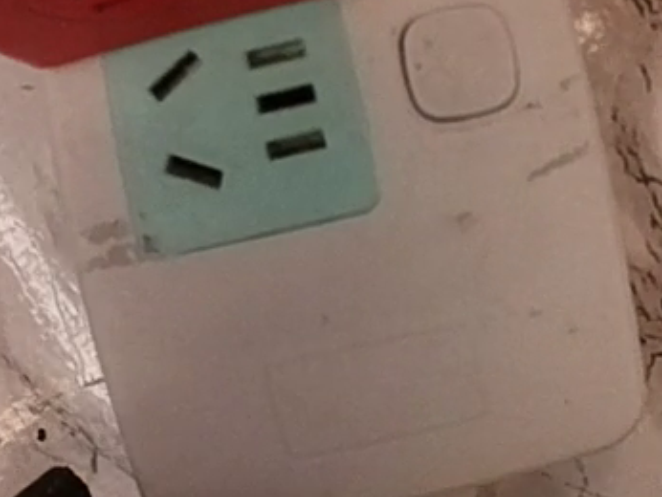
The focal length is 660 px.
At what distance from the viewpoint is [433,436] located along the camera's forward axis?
0.09 meters

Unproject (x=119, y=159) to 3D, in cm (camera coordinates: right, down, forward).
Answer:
(-2.9, -1.2, 8.7)

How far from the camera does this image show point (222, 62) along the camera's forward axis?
0.09 m

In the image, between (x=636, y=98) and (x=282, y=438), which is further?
(x=636, y=98)

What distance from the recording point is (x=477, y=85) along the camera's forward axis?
85mm

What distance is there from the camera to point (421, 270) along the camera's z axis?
0.09m

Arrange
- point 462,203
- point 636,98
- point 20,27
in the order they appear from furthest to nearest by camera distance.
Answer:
point 636,98, point 462,203, point 20,27

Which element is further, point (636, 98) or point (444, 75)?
point (636, 98)

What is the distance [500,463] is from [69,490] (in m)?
0.06

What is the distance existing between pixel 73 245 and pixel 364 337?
4.2 centimetres

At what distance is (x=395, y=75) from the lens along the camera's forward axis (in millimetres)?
85

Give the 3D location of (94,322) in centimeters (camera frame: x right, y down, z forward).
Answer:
(-3.3, 1.1, 9.0)

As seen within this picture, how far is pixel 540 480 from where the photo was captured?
122mm

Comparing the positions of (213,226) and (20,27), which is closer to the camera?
(20,27)

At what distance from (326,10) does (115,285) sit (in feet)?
0.16

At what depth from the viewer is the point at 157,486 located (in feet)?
0.30

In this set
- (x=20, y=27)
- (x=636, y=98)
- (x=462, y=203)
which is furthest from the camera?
(x=636, y=98)

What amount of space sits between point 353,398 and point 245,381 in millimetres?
15

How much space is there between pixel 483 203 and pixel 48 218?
8.2 centimetres

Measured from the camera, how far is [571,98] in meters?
0.08

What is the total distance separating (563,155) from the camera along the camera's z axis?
0.09 metres

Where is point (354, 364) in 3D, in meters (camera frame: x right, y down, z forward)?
(0.003, 0.016, 0.089)

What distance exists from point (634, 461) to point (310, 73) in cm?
10.0
